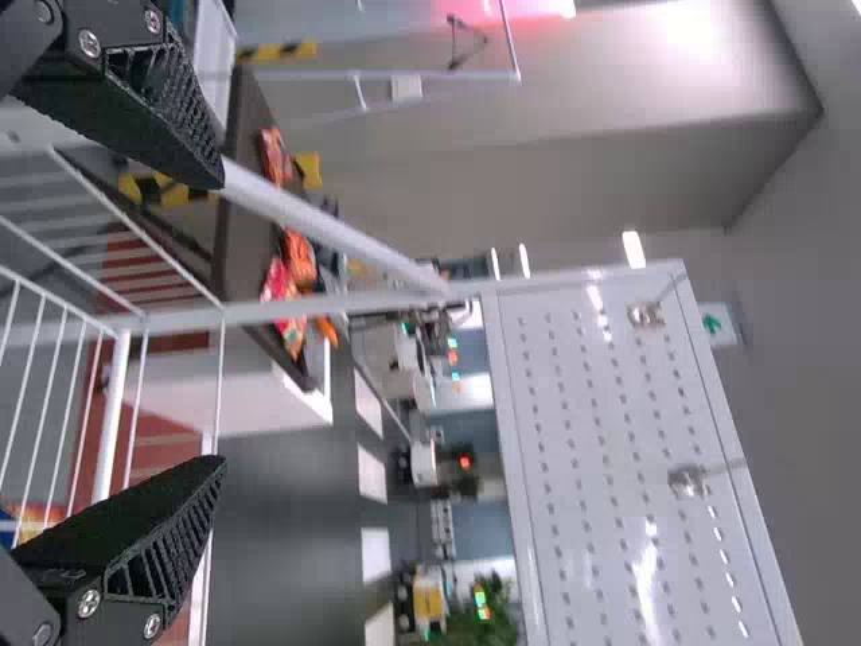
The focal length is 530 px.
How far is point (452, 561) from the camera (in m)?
7.538
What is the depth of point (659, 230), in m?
2.543
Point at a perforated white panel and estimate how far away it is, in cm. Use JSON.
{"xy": [619, 444], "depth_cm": 43.2}
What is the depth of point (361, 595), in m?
4.934
